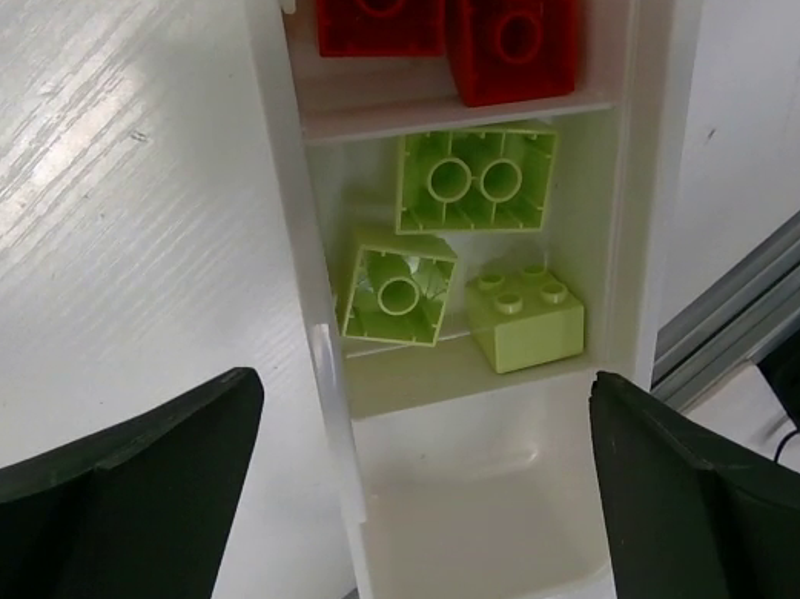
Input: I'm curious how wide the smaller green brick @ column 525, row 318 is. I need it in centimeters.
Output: Around 4 cm
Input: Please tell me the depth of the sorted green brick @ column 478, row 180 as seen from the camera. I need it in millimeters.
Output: Around 177 mm
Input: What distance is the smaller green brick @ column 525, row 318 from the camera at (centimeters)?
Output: Around 19 cm
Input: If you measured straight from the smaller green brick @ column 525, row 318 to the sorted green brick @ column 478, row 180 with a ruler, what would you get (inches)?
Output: Around 2 in
